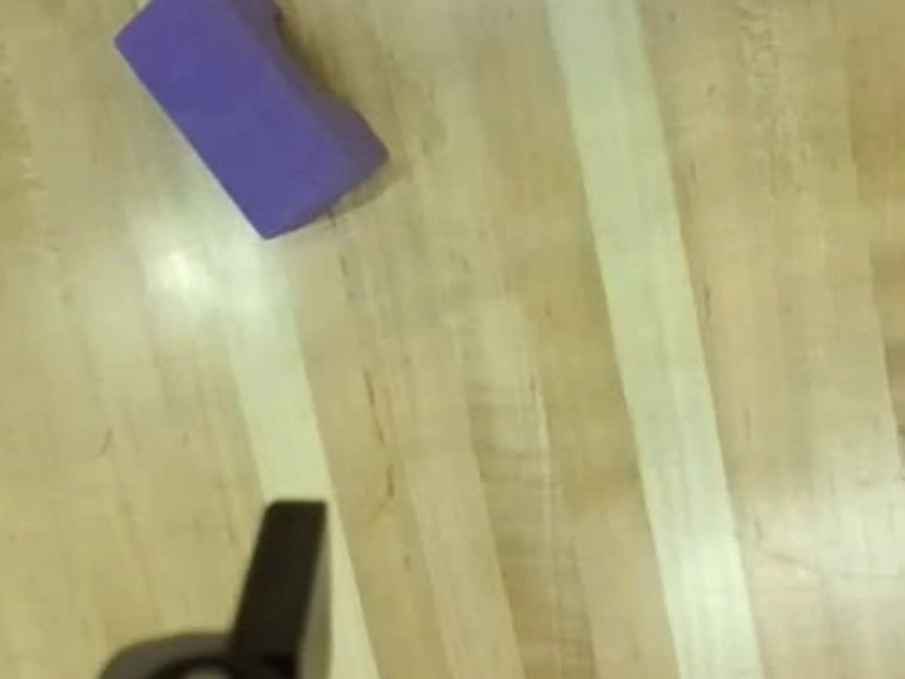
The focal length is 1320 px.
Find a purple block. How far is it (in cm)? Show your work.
Pixel: (250, 103)
Edges: (188, 143), (299, 57)
Span in pixels = sqrt((299 - 188)**2 + (143 - 57)**2) = 140 px
Actual span ~ 4.2 cm
Distance from the camera = focal length * actual span / span in pixels = 1320 * 4.2 / 140 = 39.6 cm
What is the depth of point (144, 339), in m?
0.46
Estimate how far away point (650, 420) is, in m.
0.42
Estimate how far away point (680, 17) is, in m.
0.39
